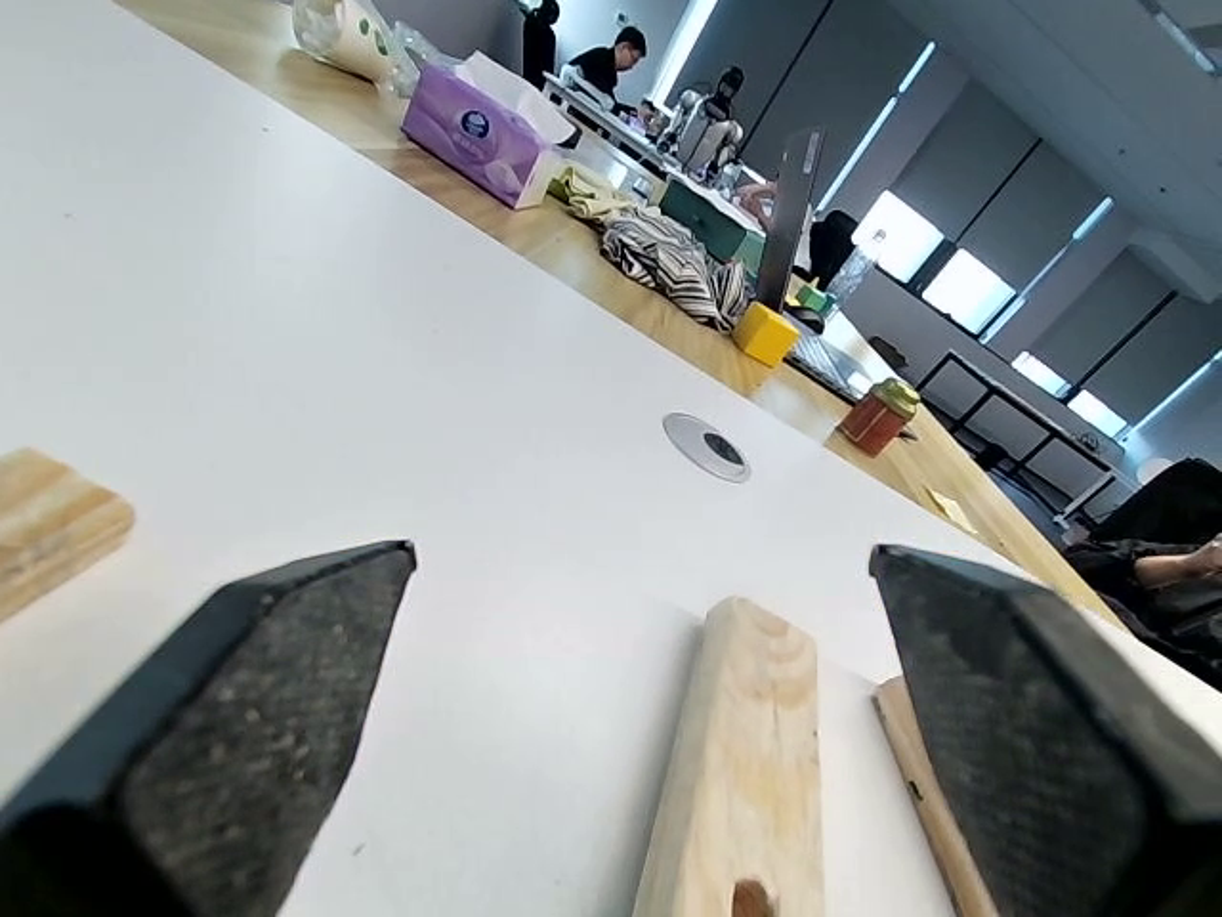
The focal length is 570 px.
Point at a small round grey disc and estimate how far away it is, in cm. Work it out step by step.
Location: (694, 438)
Opposite edges: (665, 416), (747, 478)
Apparent span = sqrt((747 - 665)^2 + (478 - 416)^2) = 103 px
True span ≈ 5.7 cm
Depth = focal length * true span / apparent span = 570 * 5.7 / 103 = 31.5 cm
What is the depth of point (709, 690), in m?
0.152
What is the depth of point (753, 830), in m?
0.124
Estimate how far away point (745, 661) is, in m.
0.164
